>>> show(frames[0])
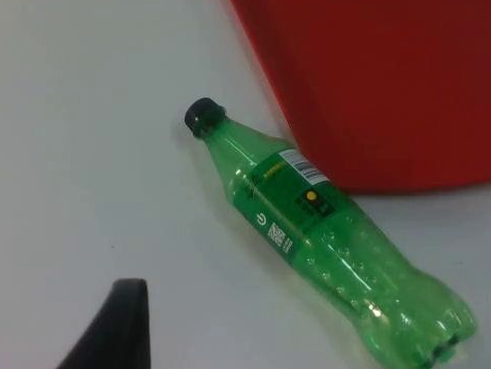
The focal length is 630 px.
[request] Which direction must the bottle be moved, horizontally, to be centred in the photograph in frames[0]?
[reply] left
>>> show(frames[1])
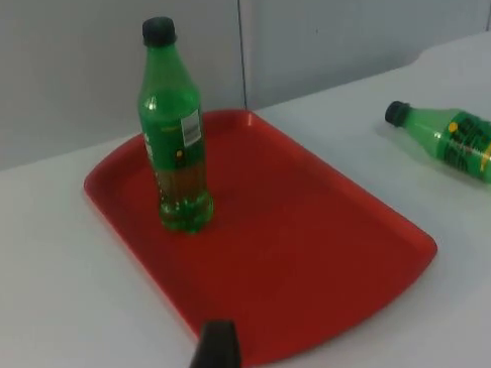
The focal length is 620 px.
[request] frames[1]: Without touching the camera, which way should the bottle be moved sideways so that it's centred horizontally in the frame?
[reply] right
